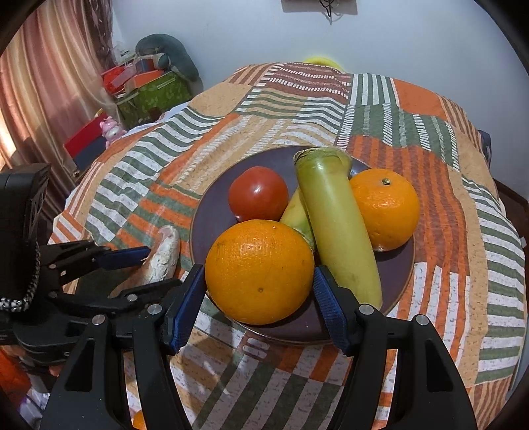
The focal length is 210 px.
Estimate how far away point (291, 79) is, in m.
0.370
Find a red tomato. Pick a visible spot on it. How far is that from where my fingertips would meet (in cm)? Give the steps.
Where the fingertips would meet: at (260, 275), depth ≈ 12.9 cm
Red tomato: at (259, 193), depth ≈ 15.0 cm
Ahead = object depth - fingertip depth = 15.0 - 12.9 = 2.1 cm
Right of the fingertips ≈ -0.1 cm
Down from the fingertips ≈ -5.6 cm
Distance = sqrt(ahead^2 + right^2 + down^2) = sqrt(2.1^2 + (-0.1)^2 + (-5.6)^2) = 6.0 cm
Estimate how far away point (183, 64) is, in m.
1.064
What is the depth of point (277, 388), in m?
0.101
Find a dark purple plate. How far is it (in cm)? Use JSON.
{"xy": [212, 211], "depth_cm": 18.2}
